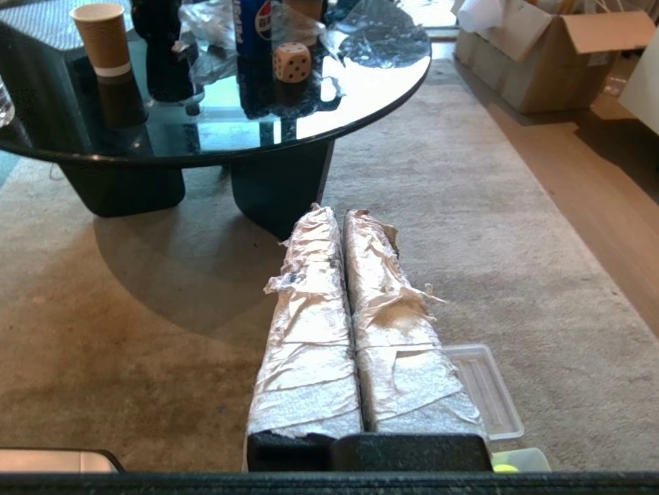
narrower than 40 millimetres, the die? (Y/N)
Answer:
N
